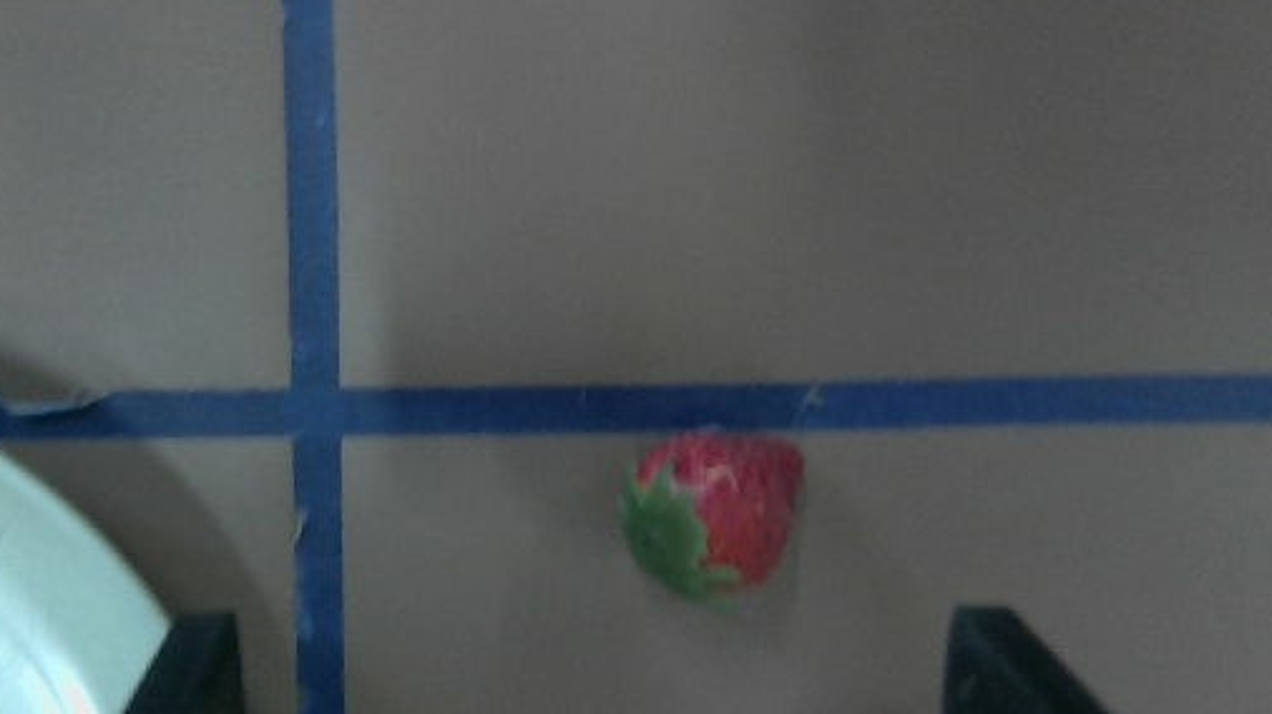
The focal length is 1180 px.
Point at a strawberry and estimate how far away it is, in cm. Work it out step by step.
Pixel: (712, 499)
Edges: (702, 600), (718, 432)
Size in the image = sqrt((718 - 702)^2 + (600 - 432)^2) = 169 px
Actual size ≈ 3.1 cm
Depth = focal length * actual size / size in the image = 1180 * 3.1 / 169 = 21.6 cm
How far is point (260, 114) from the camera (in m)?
0.225
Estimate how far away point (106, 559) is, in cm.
21.6
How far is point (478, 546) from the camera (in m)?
0.237
